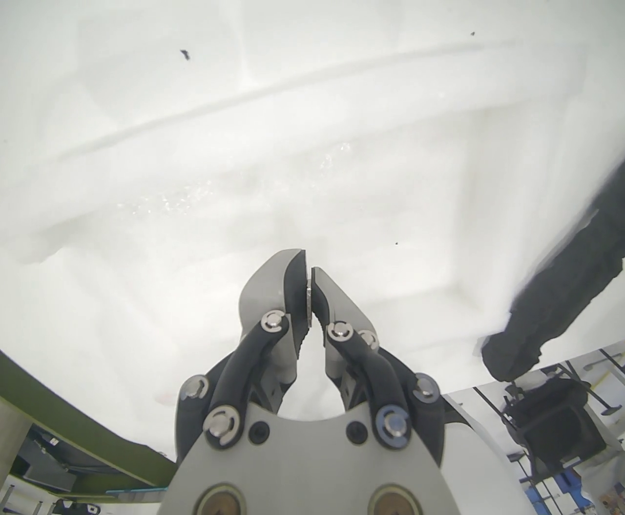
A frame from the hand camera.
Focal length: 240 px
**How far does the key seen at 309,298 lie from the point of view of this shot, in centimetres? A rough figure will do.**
12 cm

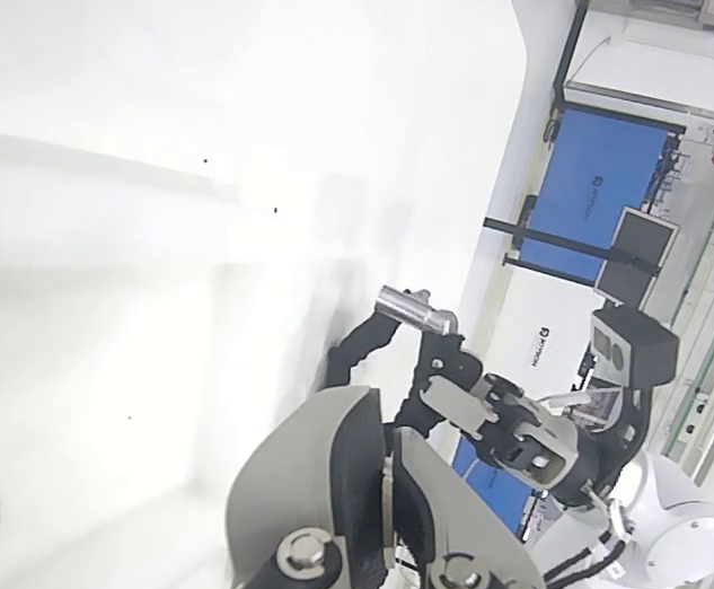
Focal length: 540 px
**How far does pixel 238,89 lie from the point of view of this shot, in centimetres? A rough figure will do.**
26 cm

